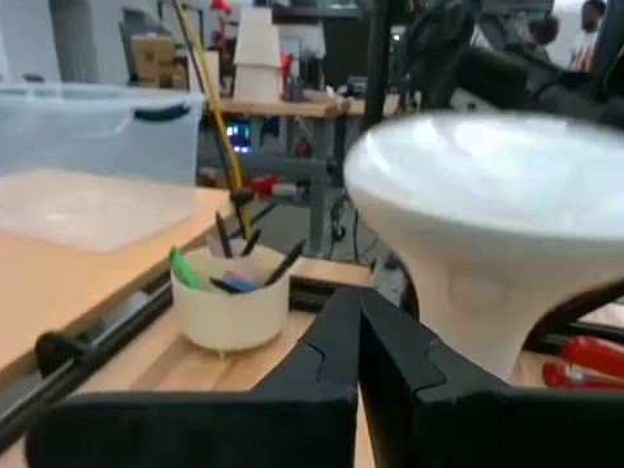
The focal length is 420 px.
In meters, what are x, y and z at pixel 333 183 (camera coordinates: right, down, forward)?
(0.125, -0.290, 2.455)

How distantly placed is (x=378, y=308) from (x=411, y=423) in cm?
3.2

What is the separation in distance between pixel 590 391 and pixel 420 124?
119 millimetres

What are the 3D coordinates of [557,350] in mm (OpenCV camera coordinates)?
(324, 154, 546)

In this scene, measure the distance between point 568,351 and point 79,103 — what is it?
2.406 feet

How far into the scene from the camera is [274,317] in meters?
0.53

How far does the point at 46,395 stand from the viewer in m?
0.43

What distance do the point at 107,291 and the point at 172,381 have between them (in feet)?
0.74

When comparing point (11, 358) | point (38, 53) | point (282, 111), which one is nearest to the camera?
point (11, 358)

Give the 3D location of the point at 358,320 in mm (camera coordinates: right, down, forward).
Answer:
(9, 18, 86)

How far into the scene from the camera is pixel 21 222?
2.622 ft

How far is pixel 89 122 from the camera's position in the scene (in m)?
0.64

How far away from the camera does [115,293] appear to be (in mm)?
633

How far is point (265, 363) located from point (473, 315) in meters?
0.42

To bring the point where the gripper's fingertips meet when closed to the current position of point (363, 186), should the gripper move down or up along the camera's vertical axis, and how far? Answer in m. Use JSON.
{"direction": "up", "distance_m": 0.034}

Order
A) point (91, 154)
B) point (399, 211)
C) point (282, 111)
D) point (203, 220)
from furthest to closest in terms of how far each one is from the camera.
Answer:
point (282, 111)
point (203, 220)
point (91, 154)
point (399, 211)

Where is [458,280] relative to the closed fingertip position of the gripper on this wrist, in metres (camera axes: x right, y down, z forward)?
(0.032, -0.006, 0.016)

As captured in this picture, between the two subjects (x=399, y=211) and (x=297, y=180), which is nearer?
(x=399, y=211)

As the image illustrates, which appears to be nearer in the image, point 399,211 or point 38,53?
point 399,211

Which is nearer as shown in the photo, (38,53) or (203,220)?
(203,220)

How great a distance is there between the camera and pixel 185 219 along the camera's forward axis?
924mm

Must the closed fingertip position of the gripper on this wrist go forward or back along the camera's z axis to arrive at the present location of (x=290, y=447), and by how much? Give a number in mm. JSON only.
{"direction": "back", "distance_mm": 73}

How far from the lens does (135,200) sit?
2.555 feet

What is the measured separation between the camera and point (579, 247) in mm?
103

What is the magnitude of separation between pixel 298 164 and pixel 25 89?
152.5 centimetres

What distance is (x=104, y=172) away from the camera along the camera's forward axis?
0.70m

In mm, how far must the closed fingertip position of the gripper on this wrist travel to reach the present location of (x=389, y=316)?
23
